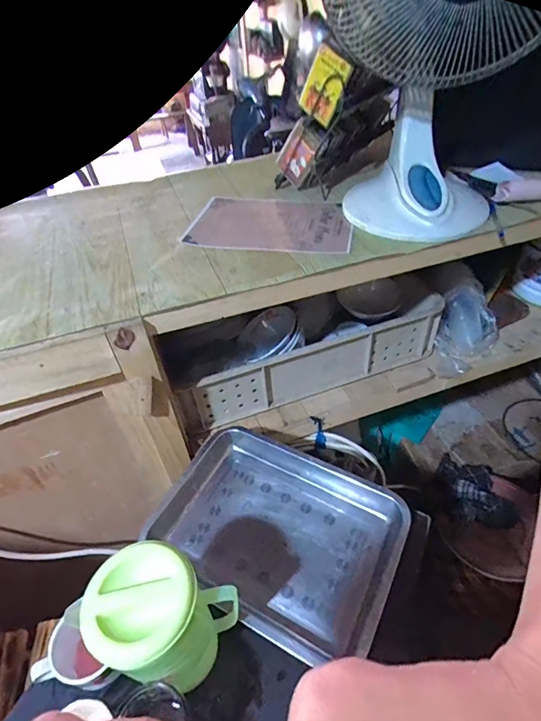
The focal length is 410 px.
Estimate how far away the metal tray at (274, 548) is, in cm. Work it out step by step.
Opposite edges: (170, 489), (380, 619)
Real size ≈ 37.1 cm
Apparent size = √((380 - 170)² + (619 - 489)²) = 247 px
Depth = focal length × real size / apparent size = 410 × 37.1 / 247 = 61.6 cm
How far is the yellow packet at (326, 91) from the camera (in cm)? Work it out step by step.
Opposite edges: (336, 52), (309, 116)
Real size ≈ 12.3 cm
Apparent size = √((336 - 309)² + (116 - 52)²) = 69 px
Depth = focal length × real size / apparent size = 410 × 12.3 / 69 = 73.1 cm
